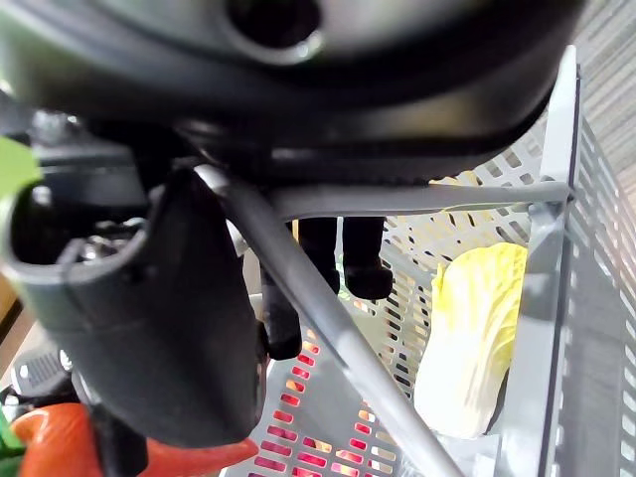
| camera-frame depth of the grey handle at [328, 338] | 0.07 metres. |
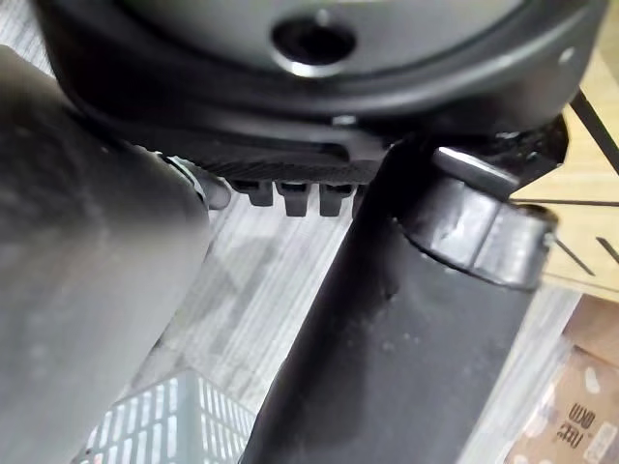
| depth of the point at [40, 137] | 0.07 metres. |
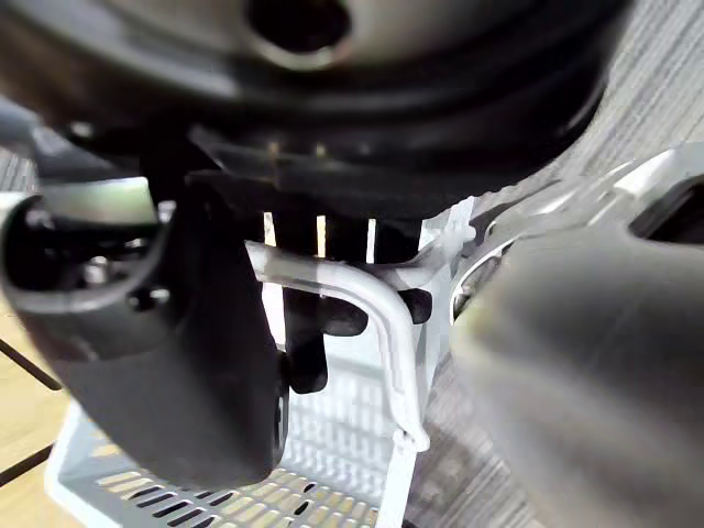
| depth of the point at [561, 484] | 0.12 metres. |
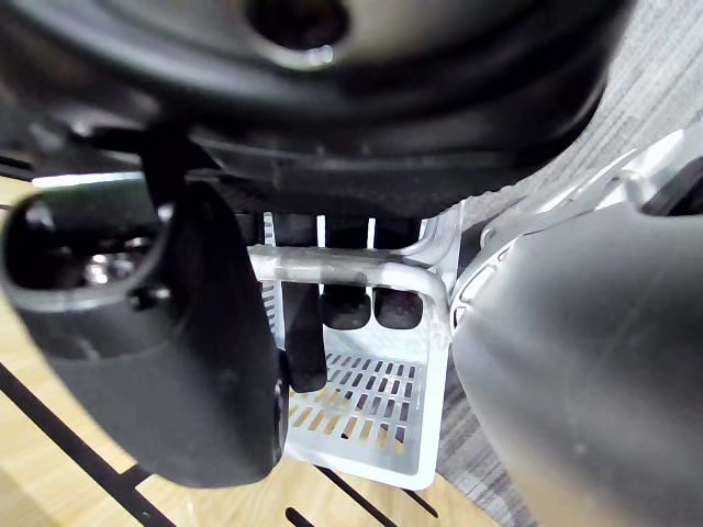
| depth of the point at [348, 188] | 0.06 metres. |
